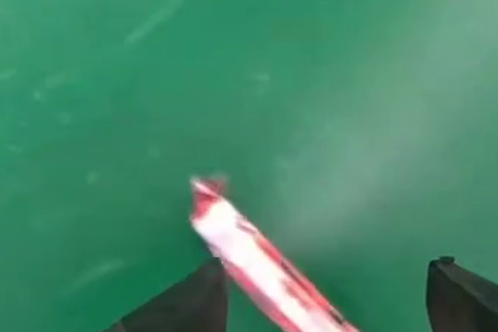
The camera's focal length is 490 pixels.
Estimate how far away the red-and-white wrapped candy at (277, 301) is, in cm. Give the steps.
Physical span ≈ 1.5 cm
Opposite edges: (265, 315), (302, 276)
Apparent span = √((302 − 265)² + (315 − 276)²) = 54 px
Depth = focal length × physical span / apparent span = 490 × 1.5 / 54 = 13.6 cm
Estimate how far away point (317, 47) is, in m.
0.145
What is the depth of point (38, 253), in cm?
13.2
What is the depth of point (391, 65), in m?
0.148
